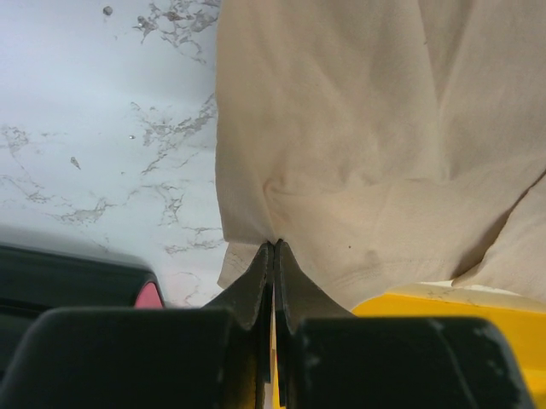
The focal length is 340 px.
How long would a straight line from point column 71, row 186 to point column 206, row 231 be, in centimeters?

11.6 cm

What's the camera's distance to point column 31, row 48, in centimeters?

19.4 cm

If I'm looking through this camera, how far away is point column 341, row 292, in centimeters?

29.5 cm

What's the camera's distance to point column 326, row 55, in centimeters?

17.2 cm

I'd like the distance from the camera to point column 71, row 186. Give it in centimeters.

27.3 cm

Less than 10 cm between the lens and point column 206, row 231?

nope

